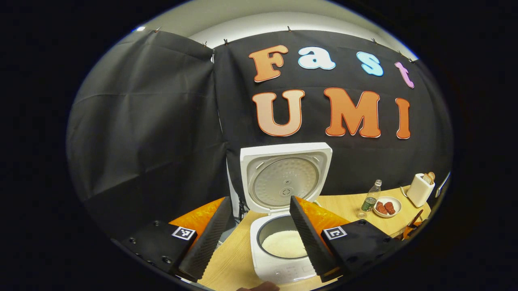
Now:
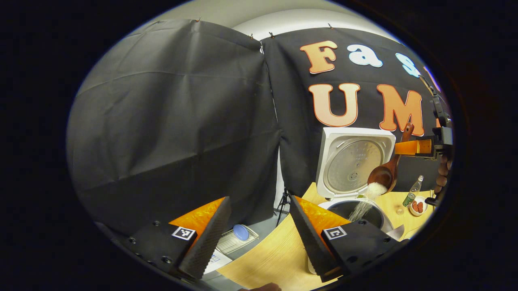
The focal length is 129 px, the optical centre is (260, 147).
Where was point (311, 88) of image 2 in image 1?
[254, 97]
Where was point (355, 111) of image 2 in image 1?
[298, 119]
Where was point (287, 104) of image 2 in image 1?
[232, 115]
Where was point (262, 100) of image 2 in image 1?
[204, 113]
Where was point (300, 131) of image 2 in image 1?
[245, 142]
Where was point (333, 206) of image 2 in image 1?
[269, 221]
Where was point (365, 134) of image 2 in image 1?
[288, 153]
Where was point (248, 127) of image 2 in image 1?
[189, 142]
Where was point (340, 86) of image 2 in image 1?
[284, 94]
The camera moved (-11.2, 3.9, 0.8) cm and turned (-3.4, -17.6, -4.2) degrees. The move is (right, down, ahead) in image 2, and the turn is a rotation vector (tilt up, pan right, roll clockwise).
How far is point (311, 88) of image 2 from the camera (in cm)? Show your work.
In image 1: (254, 97)
Lens distortion: too large to triangulate
Depth ≈ 73.5 cm
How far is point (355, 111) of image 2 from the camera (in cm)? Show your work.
In image 1: (298, 119)
Lens distortion: too large to triangulate
Depth ≈ 57.2 cm
